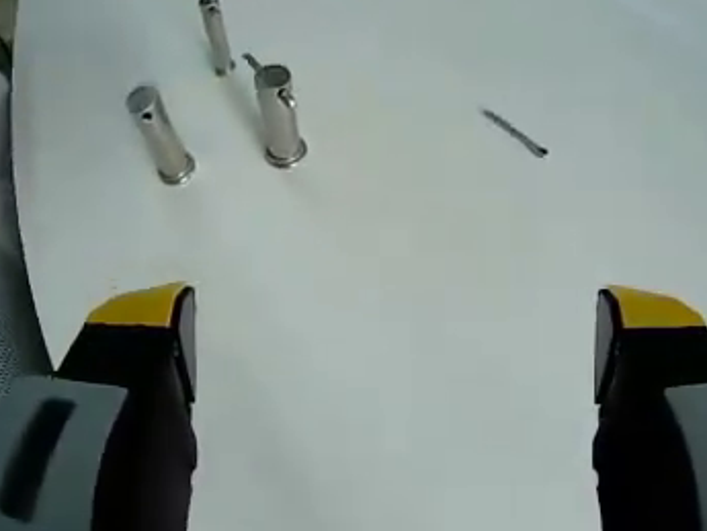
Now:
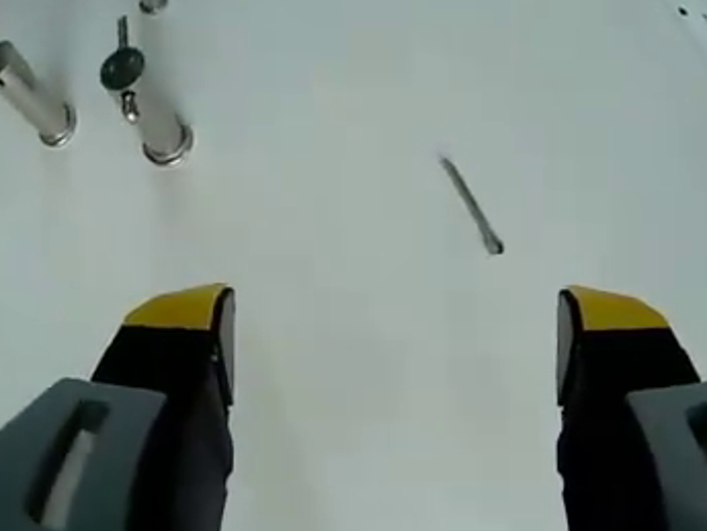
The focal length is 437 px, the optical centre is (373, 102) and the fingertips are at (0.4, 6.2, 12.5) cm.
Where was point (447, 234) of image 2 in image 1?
[507, 154]
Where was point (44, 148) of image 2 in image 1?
[168, 187]
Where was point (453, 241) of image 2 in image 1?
[513, 157]
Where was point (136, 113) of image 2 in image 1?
[287, 108]
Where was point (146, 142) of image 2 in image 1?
[273, 151]
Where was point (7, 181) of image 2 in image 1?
[137, 223]
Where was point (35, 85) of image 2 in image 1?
[168, 124]
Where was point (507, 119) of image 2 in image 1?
[514, 79]
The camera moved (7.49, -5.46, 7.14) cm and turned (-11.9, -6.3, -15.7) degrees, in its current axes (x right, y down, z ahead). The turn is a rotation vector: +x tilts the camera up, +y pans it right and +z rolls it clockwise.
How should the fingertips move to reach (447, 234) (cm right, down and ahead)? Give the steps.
In image 1: (507, 154)
Lens distortion: small
Corrected for the turn = (507, 154) rotated by (11.9, 6.3, 15.7) degrees = (552, 106)
Parallax in y = 106 - 234 = -128 px
Pixels from centre = 106 - 102 = 4 px
Depth = (focal length × move down - pixels from centre × move ahead) / parallax = (437 × (-5.46) - 4 × 7.14) / (-128) = (-2386.02 - 28.56) / (-128) = -2414.58 / (-128) = 18.9 cm
Right of the camera ≈ 3.3 cm
Down from the camera ≈ 6.0 cm
Offset = (right, down, depth) - fingertips = (3.3, 6.0, 18.9) - (0.4, 6.2, 12.5) = (2.9, -0.2, 6.4) cm
Between the fingers? no
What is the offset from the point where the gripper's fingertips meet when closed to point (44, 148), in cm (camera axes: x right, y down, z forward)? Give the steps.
In image 1: (168, 187)
Lens distortion: too large to triangulate
Depth by eye ≈ 18.2 cm
Right of the camera ≈ -17.5 cm
Down from the camera ≈ 2.4 cm
Offset = (right, down, depth) - fingertips = (-17.5, 2.4, 18.2) - (0.4, 6.2, 12.5) = (-17.9, -3.8, 5.7) cm
Between the fingers? no
